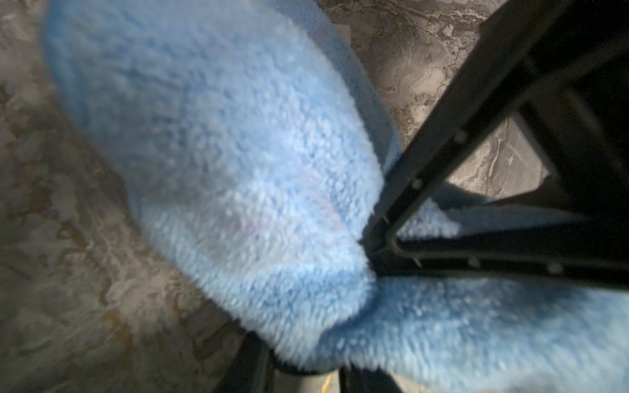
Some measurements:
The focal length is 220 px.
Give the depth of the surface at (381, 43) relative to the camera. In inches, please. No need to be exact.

~6 in.

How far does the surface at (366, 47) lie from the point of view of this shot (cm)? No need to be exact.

~15 cm.

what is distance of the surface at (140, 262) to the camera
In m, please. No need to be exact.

~0.09 m.

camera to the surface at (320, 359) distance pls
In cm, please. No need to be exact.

~6 cm.

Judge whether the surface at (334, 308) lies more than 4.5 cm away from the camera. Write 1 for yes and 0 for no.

1

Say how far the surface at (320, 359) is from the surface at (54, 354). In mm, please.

~95 mm.

